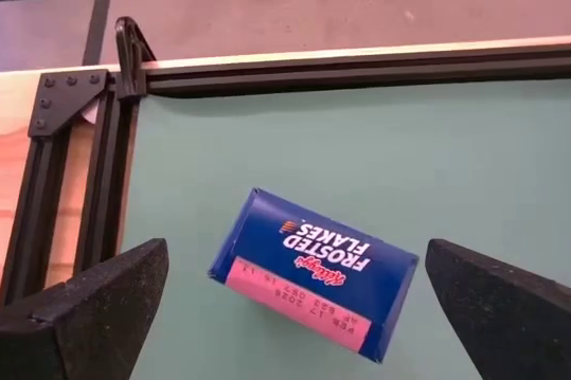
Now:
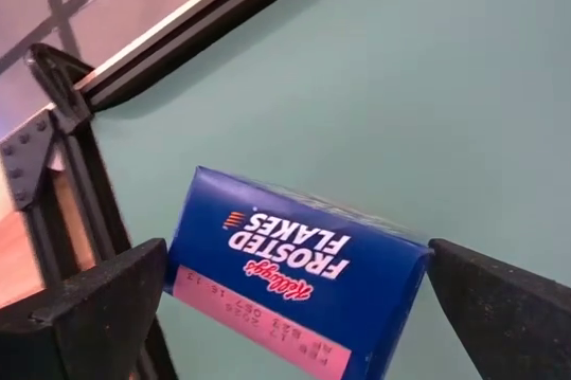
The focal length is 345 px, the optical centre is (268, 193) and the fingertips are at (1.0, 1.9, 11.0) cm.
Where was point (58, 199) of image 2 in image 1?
[69, 144]
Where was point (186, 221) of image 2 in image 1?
[247, 224]
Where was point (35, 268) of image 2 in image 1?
[16, 194]
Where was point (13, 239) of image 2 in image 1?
[3, 157]
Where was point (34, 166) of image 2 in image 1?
[67, 107]
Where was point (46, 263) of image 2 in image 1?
[28, 193]
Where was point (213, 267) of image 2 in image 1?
[268, 260]
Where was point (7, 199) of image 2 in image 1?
[20, 121]
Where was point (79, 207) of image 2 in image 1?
[92, 162]
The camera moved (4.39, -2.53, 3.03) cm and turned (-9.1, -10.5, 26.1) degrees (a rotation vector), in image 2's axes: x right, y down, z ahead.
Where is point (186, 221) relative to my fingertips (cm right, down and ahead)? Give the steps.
Match in image 1: (247, 224)
Lens distortion: small
With the camera's turn undone = (247, 224) rotated by (9.1, 10.5, -26.1) degrees = (312, 163)
Shift in x = 312 − 186 = 126 px
Pixels from centre = 312 − 268 = 44 px
Depth = (focal length × move right − pixels from centre × move ahead) / shift = (345 × 4.39 − 44 × 3.03) / 126 = (1514.55 − 133.32) / 126 = 1381.23 / 126 = 11.0 cm
Right of the camera = (x − centre x) × depth / focal length = (186 − 268) × 11.0 / 345 = -2.6 cm
Down from the camera = (y − centre y) × depth / focal length = (221 − 193) × 11.0 / 345 = 0.9 cm
From the fingertips = (right, down, depth) − fingertips = (-2.6, 0.9, 11.0) − (1.0, 1.9, 11.0) = (-3.6, -1.0, 0.0) cm
Would the fingertips close on that exact spot? maybe
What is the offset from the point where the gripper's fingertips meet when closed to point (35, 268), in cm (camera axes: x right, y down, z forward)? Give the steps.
Match in image 1: (16, 194)
Lens distortion: small
With the camera's turn undone = (16, 194) rotated by (9.1, 10.5, -26.1) degrees = (114, 229)
Shift in x = 114 − 35 = 79 px
Pixels from centre = 114 − 268 = -154 px
Depth = (focal length × move right − pixels from centre × move ahead) / shift = (345 × 4.39 − (-154) × 3.03) / 79 = (1514.55 − (-466.62)) / 79 = 1981.17 / 79 = 25.1 cm
Right of the camera ≈ -17.2 cm
Down from the camera ≈ 5.5 cm
From the fingertips = (right, down, depth) − fingertips = (-17.2, 5.5, 25.1) − (1.0, 1.9, 11.0) = (-18.2, 3.6, 14.1) cm
Would the fingertips close on that exact spot? no
